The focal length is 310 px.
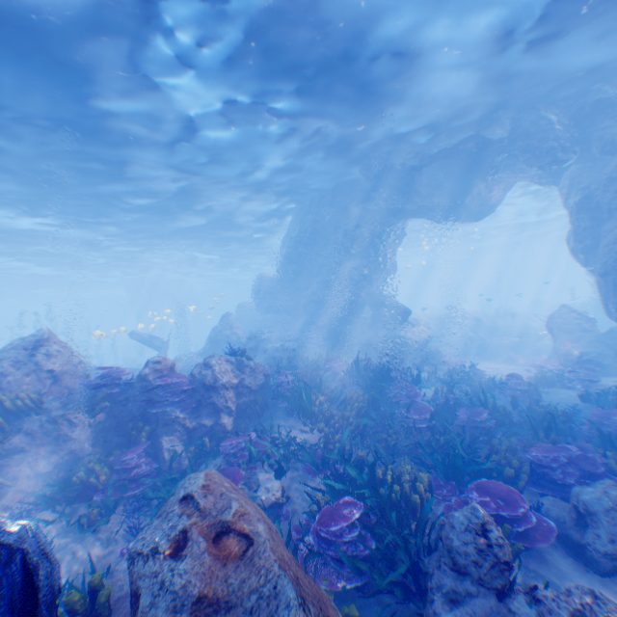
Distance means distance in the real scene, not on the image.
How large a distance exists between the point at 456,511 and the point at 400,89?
13.8 m

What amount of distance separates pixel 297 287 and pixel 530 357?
60.5 feet

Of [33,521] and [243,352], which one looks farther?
[243,352]

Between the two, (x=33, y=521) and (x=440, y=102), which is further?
(x=440, y=102)

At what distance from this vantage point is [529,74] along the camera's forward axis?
11898 mm

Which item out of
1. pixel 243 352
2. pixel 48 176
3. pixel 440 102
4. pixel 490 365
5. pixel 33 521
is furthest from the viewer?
pixel 490 365

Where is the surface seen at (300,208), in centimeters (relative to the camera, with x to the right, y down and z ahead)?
(-62, -750, 2320)

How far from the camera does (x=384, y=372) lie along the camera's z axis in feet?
40.8

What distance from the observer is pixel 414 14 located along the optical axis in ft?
29.5

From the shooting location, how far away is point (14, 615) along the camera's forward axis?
260 cm

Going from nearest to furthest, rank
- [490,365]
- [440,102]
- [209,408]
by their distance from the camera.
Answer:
[209,408], [440,102], [490,365]

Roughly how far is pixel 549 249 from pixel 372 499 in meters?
74.9

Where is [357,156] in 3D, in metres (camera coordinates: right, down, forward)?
(2.67, -8.34, 16.94)

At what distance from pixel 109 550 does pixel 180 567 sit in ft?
15.3

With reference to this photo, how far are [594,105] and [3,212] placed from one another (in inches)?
1264

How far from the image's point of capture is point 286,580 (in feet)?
10.0

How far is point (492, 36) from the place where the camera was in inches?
392

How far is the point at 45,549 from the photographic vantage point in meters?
3.10

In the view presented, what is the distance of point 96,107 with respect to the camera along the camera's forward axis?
448 inches

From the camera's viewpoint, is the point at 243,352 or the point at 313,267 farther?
the point at 313,267

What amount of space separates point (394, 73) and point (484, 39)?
9.36 ft

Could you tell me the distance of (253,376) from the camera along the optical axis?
10219 millimetres

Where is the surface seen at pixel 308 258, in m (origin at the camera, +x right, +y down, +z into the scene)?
(-0.04, -3.76, 23.34)
